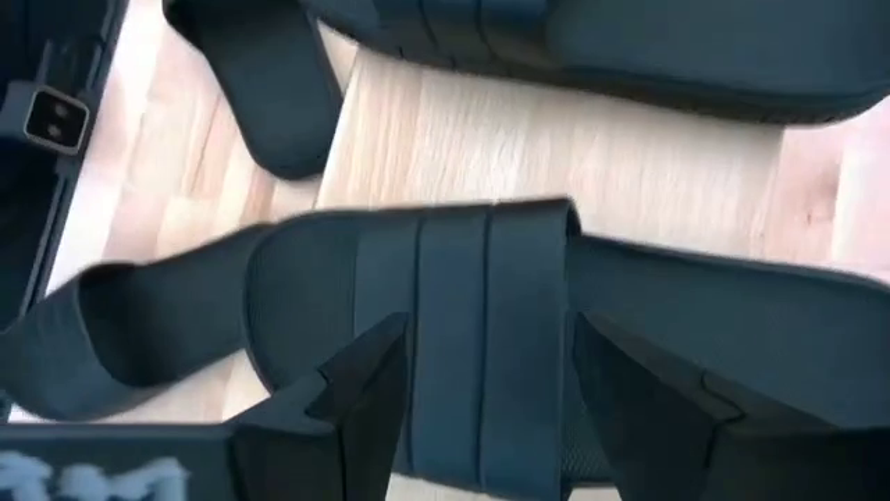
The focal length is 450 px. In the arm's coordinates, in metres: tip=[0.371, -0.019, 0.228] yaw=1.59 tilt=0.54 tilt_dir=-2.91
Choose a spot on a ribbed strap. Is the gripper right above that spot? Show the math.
Ribbed strap: at (473, 320)
Going straight down, the gripper lands at: (493, 326)
Gap right in the picture ≈ -0.007 m
Gap up in the picture ≈ 0.001 m
Picture right, in the arm's axes = (cos(yaw), sin(yaw)) = (cos(1.59), sin(1.59)) = (-0.019, 1.000)
Picture up, in the arm's axes = (-sin(yaw), cos(yaw)) = (-1.000, -0.019)
Move = gap right × picture right + gap up × picture up = -0.007 × (-0.019, 1.000) + 0.001 × (-1.000, -0.019) = (-0.001, -0.007) m
Target = tip + move = (0.371, -0.019) + (-0.001, -0.007) = (0.370, -0.026) m
Distance to move = √((-0.001)² + (-0.007)²) = 0.007 m
Lined up (within 0.02 m)? 0.007 < 0.02, so yes
